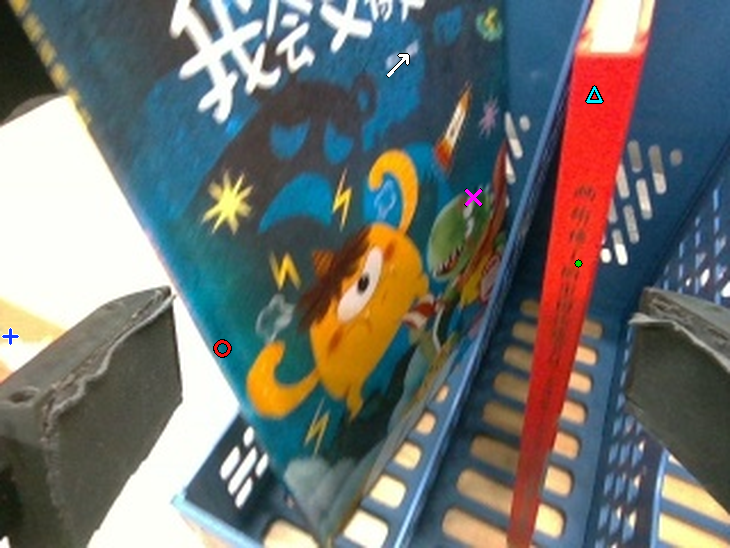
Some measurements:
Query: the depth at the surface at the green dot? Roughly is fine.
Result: 5 in
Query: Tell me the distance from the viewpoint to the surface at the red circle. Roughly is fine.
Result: 6 in
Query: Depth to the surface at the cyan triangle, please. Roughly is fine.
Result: 4 in
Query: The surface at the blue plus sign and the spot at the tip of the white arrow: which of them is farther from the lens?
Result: the surface at the blue plus sign
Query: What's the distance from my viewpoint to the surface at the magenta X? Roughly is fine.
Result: 11 in
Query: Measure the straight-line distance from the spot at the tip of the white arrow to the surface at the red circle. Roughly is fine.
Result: 5 in
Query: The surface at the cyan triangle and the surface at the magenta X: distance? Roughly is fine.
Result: 7 in
